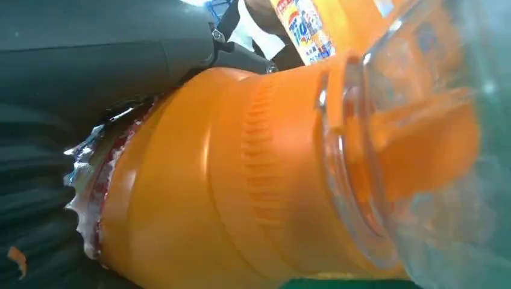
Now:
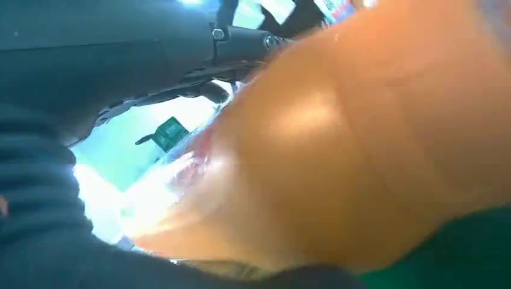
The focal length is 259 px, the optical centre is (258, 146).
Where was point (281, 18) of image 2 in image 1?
[268, 56]
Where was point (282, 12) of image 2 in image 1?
[270, 50]
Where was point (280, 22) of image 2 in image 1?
[268, 58]
